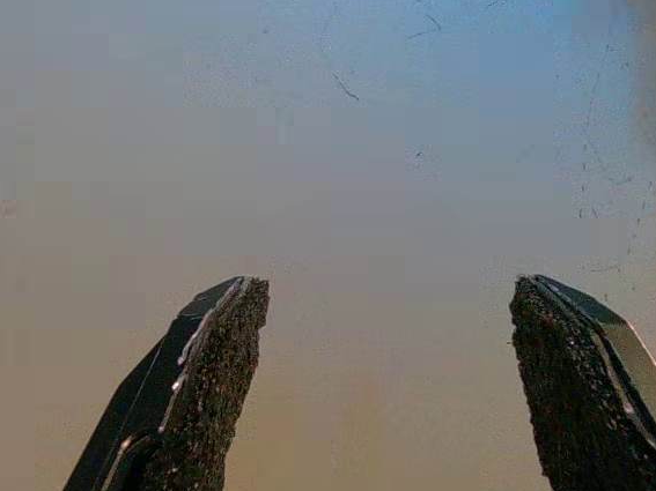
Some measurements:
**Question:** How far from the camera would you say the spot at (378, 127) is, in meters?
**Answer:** 0.247 meters

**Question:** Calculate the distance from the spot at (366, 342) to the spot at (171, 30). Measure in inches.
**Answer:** 8.3 inches

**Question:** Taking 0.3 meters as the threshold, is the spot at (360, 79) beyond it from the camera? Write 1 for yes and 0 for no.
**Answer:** 0

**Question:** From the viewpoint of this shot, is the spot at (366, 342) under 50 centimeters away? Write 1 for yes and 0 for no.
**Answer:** 1

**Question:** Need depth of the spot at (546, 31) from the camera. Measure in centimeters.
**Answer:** 22.9 centimeters

